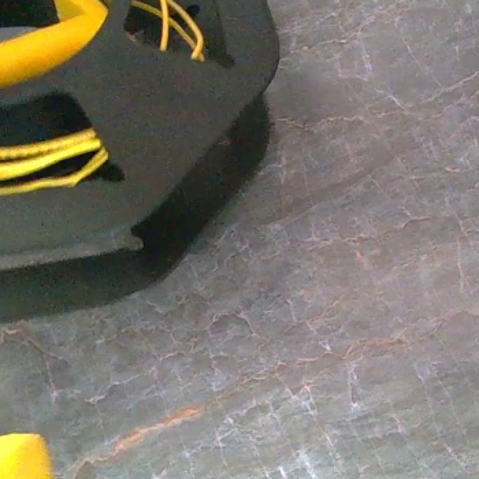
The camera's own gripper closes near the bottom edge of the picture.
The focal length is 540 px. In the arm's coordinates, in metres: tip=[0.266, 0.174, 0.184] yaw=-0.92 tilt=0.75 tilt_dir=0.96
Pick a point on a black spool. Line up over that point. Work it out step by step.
Black spool: at (181, 123)
Where the gripper would land: (416, 421)
Error right in the picture ≈ -0.080 m
Error up in the picture ≈ 0.118 m
Picture right, in the arm's axes = (cos(yaw), sin(yaw)) = (cos(-0.92), sin(-0.92)) = (0.606, -0.796)
Picture up, in the arm's axes = (-sin(yaw), cos(yaw)) = (0.796, 0.606)
Move = error right * picture right + error up * picture up = -0.080 * (0.606, -0.796) + 0.118 * (0.796, 0.606) = (0.045, 0.135) m
Target = tip + move = (0.266, 0.174) + (0.045, 0.135) = (0.311, 0.309) m
Length of the move = sqrt(0.045^2 + 0.135^2) = 0.142 m
Lined up before moving (within 0.02 m)? 0.142 >= 0.02, so no
